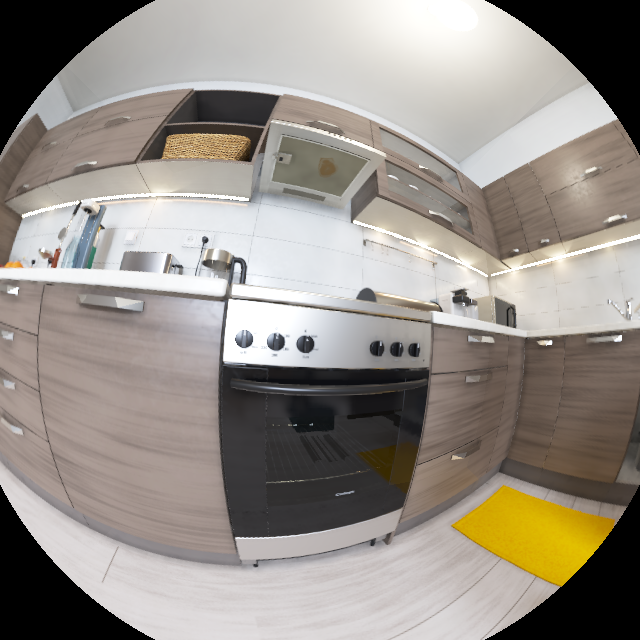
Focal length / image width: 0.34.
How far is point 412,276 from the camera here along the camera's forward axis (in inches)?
51.55

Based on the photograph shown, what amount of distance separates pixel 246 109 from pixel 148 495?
1.948 meters

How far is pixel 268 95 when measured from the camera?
2.644 feet

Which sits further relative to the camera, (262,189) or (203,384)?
(262,189)

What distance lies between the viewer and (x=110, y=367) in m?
0.311

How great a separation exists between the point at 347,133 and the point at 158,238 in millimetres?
1174

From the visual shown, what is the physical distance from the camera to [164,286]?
353mm

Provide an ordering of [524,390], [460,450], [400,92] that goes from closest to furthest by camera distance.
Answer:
[460,450], [524,390], [400,92]

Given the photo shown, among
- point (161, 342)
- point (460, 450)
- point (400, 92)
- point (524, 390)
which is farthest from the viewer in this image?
point (400, 92)

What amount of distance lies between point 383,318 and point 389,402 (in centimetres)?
20.9

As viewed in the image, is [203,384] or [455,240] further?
[455,240]

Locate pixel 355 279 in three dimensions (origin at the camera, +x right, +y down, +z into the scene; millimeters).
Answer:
(195, -223, 1168)

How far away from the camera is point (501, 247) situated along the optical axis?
1.260 m

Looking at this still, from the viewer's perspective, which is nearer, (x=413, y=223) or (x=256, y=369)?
(x=256, y=369)

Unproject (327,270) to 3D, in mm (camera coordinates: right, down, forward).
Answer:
(39, -260, 1119)

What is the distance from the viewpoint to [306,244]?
1097 mm

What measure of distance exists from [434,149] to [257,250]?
241.5 cm

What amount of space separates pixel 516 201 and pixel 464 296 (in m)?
1.116

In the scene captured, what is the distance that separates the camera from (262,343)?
413 mm

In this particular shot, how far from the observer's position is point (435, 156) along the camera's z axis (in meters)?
1.162

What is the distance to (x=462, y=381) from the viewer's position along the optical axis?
2.031ft

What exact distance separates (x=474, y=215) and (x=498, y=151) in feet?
4.297

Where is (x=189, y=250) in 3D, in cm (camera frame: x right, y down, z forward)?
(-64.4, -34.3, 89.9)
